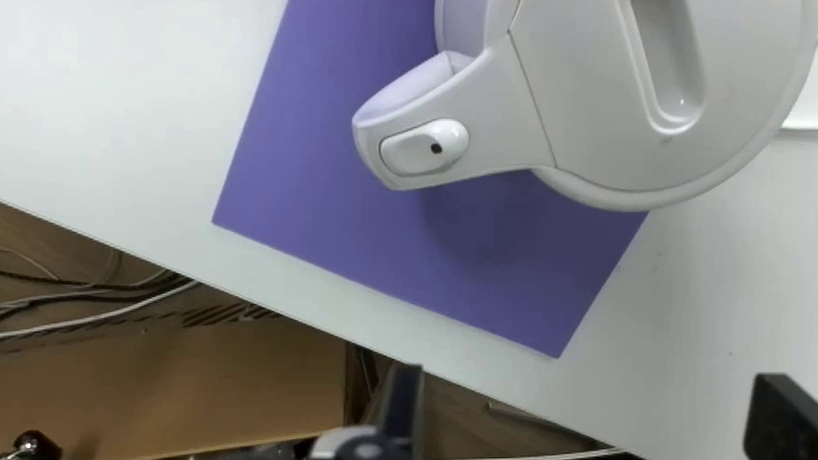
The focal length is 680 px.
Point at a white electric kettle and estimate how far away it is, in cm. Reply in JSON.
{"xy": [618, 90], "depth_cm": 23.9}
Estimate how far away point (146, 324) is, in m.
1.199
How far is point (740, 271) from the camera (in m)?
0.485
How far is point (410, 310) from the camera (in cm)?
46.7
